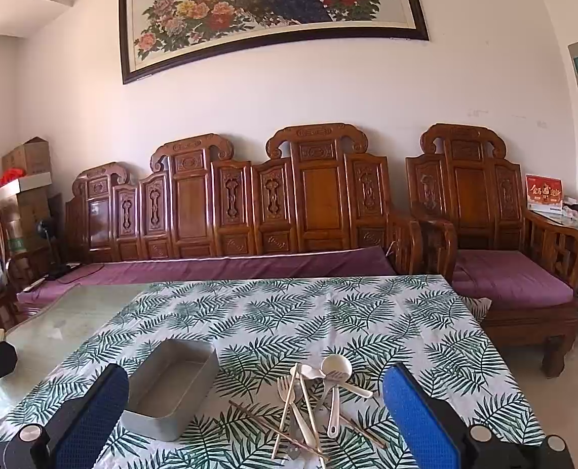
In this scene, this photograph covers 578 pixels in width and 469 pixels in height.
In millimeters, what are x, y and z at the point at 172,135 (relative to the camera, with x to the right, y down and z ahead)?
(-662, -599, 1680)

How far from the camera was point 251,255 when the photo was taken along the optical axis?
157.2cm

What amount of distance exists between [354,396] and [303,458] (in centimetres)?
14.4

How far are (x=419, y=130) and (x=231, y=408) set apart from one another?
5.088 feet

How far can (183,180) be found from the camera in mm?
1674

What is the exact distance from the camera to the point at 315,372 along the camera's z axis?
48.3 centimetres

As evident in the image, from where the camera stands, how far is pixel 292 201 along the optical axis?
1.579 m

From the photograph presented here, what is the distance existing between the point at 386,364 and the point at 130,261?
1647 millimetres

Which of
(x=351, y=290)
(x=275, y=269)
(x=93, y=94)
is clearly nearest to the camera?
(x=351, y=290)

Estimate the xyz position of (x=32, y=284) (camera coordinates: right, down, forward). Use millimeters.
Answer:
(-1529, 239, 1386)

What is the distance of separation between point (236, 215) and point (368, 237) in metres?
0.681

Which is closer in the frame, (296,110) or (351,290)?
(351,290)

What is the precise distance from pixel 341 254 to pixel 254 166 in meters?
0.641

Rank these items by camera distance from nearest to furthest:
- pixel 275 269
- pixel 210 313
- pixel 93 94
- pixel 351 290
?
pixel 210 313, pixel 351 290, pixel 275 269, pixel 93 94

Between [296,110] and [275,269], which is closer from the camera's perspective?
[275,269]

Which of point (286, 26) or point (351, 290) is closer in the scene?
point (351, 290)

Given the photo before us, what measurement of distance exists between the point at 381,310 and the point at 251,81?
4.552 feet

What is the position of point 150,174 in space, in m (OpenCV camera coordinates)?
(-0.808, -0.378, 1.711)

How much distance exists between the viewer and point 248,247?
1615mm

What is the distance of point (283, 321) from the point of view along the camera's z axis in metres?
0.703

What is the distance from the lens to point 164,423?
13.71 inches

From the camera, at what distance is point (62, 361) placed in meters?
0.544

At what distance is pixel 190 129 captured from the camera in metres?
1.658
